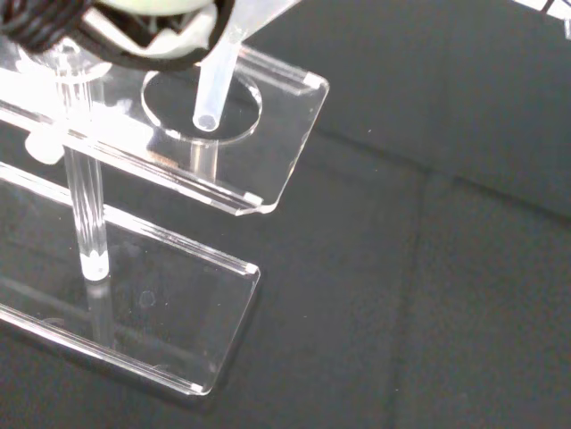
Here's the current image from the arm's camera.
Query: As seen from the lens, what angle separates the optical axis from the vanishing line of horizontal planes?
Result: 53°
